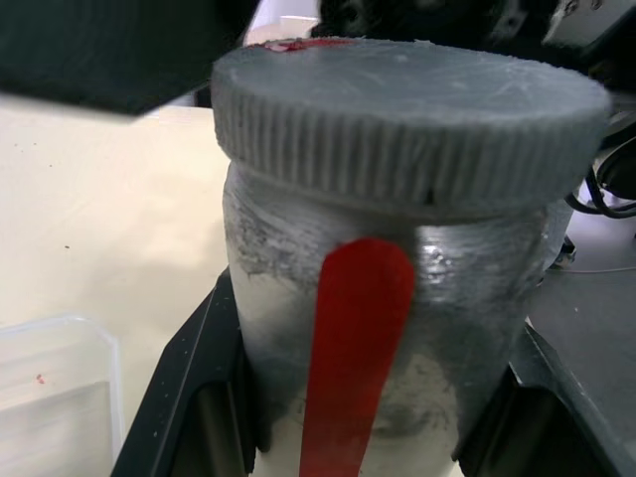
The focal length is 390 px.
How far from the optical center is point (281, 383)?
5.9 cm

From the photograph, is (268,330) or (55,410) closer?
(268,330)

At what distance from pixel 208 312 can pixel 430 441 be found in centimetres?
4.2

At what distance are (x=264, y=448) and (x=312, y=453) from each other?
11 mm

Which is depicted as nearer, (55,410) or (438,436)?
(438,436)

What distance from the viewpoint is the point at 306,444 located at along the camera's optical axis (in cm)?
6.2

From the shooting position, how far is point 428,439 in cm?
6.1

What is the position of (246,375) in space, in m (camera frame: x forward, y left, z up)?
(0.065, 0.012, -0.023)

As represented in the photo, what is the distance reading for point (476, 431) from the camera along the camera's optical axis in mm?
65

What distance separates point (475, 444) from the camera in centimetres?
6.6

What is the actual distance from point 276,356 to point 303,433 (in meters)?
0.01

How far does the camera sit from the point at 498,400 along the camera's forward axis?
6.2 centimetres

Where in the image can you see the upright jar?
[377, 328]

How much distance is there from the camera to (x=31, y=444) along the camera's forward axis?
179 millimetres

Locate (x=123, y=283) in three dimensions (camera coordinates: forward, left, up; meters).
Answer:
(0.255, 0.127, -0.029)

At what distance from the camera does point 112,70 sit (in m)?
0.06

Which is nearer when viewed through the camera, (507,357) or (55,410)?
(507,357)
